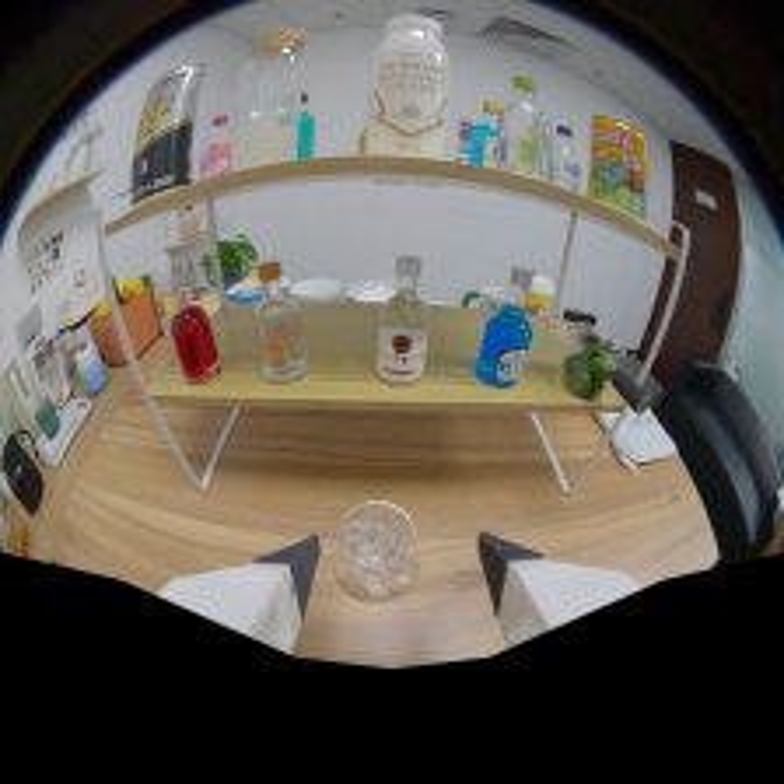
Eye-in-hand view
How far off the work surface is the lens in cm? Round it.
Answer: 31cm
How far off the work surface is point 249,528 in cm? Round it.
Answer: 0cm
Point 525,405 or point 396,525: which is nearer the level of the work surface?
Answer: Point 396,525
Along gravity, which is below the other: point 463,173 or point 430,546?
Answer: Point 430,546
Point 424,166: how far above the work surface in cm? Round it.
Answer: 32cm
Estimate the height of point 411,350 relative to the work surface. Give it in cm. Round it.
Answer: 19cm
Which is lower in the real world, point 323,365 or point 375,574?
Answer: Point 375,574
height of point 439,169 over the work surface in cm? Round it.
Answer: 32cm
